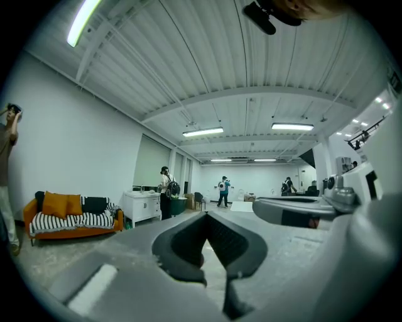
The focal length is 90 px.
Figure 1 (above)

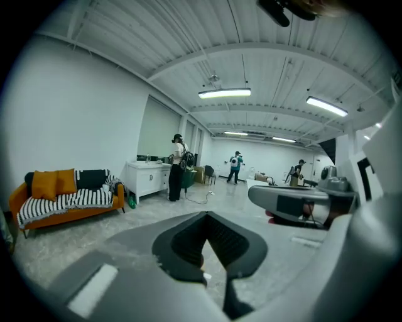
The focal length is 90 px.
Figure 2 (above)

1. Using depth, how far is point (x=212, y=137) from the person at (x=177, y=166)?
3.87 m
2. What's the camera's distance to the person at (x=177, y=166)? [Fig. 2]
1.91 m
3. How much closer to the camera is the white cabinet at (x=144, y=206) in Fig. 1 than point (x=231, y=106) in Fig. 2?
0.59 m
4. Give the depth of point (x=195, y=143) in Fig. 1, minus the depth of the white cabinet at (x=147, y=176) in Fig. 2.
1.84 m
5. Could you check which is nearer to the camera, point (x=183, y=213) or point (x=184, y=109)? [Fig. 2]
point (x=183, y=213)
